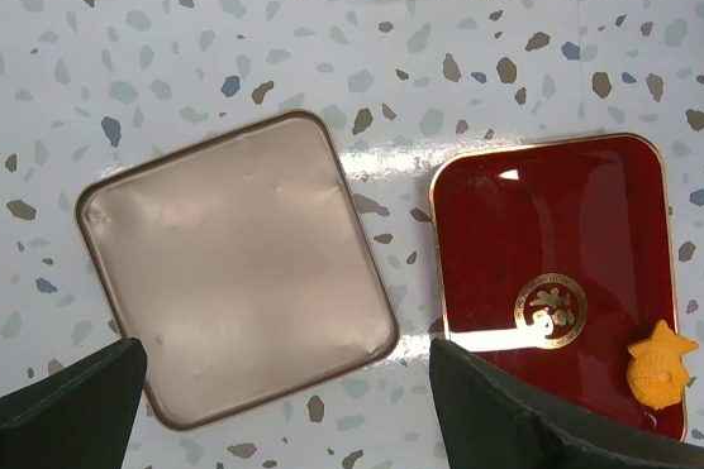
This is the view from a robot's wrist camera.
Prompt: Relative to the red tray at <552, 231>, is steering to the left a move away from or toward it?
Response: away from

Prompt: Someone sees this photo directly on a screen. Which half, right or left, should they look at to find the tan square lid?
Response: left

